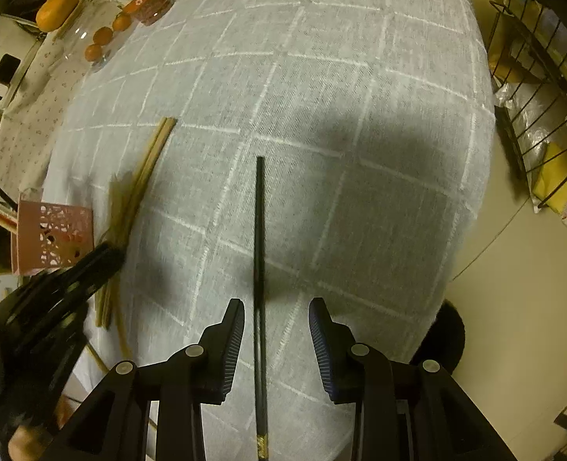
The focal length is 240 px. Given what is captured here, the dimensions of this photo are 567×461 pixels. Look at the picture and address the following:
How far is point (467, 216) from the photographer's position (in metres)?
0.108

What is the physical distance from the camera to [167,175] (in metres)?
0.172

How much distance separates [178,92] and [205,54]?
0.045m

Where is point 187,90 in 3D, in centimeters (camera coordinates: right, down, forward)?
(-8.2, -12.3, 17.2)

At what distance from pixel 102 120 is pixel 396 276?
349 mm

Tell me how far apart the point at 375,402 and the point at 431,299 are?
83mm

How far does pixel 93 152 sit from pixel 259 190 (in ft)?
0.801

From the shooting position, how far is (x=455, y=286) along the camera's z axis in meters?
0.320

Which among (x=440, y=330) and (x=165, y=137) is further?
(x=440, y=330)

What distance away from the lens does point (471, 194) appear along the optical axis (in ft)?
0.352

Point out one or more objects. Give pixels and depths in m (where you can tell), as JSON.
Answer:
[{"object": "holder", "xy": [56, 235]}, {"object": "black chopstick", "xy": [260, 243], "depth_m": 0.145}, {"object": "wire rack", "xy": [542, 118]}]

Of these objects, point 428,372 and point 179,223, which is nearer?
point 428,372

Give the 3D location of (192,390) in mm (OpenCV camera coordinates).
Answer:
(-28, 49, 59)

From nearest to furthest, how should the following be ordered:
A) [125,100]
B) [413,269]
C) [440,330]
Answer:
1. [413,269]
2. [125,100]
3. [440,330]

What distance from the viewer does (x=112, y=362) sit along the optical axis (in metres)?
0.201

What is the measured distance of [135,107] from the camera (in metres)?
0.195

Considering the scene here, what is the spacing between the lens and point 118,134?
202 millimetres

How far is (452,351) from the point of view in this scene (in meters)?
0.270
